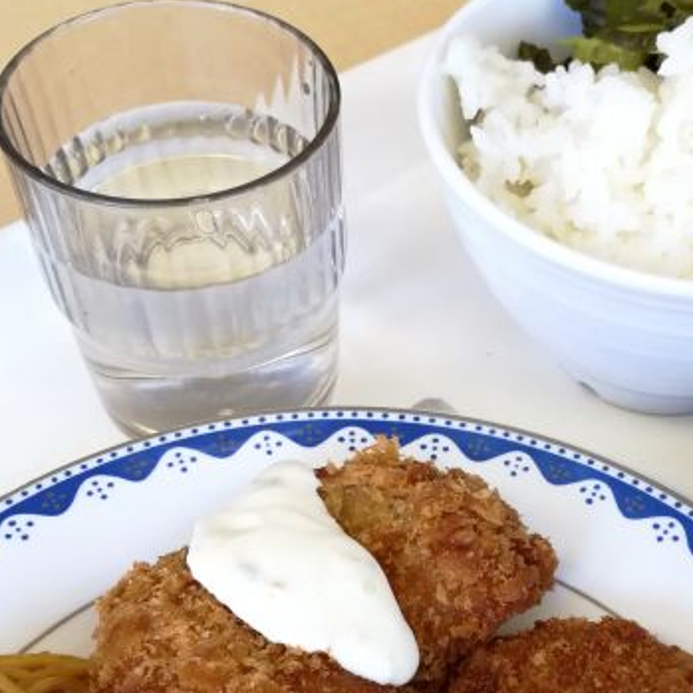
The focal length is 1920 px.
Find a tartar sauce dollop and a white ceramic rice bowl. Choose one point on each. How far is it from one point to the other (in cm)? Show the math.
Tartar sauce dollop: pixel (302, 576), depth ≈ 41.1 cm
White ceramic rice bowl: pixel (674, 312), depth ≈ 42.7 cm
Offset across the image ≈ 10.0 cm
Depth offset = 42.7 - 41.1 = 1.6 cm
Total distance = √(offset across the image² + depth offset²) = √(10.0² + 1.6²) = 10.1 cm
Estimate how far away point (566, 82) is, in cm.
46.5
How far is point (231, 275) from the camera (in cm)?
45.5
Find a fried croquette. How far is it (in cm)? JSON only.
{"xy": [298, 692], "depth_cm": 40.8}
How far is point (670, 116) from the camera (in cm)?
45.6
